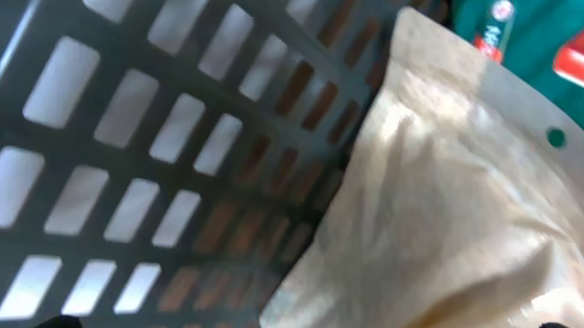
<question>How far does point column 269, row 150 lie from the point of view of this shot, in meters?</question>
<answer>0.210</answer>
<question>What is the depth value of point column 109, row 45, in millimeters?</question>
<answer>140</answer>
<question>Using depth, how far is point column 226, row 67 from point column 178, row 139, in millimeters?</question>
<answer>32</answer>
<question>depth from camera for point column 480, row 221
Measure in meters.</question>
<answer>0.186</answer>
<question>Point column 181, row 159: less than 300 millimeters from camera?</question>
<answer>Yes</answer>
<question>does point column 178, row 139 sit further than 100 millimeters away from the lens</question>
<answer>Yes</answer>
